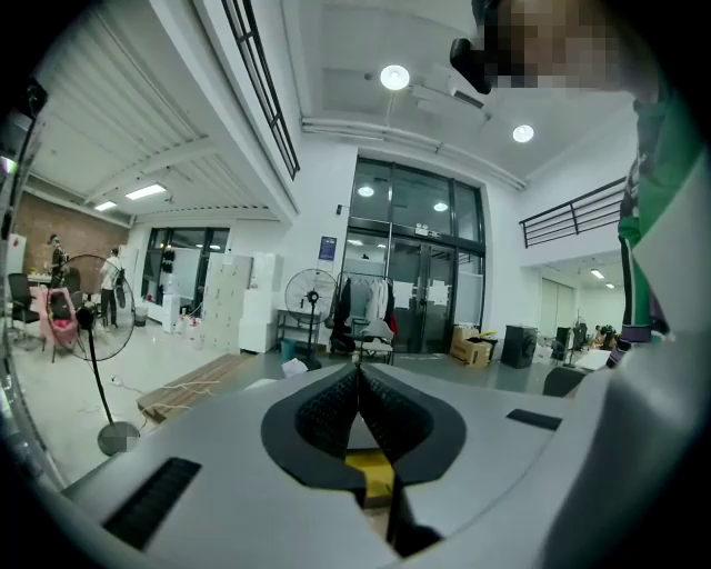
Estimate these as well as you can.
Of the two, pixel (456, 366) and pixel (343, 191), the farther is pixel (343, 191).
Relative to the camera, pixel (437, 298) sits at a depth of 12.6 ft.
Pixel (323, 356) sits 9.6 ft from the camera.
In camera coordinates, pixel (463, 346) has a depth of 10.5 ft.
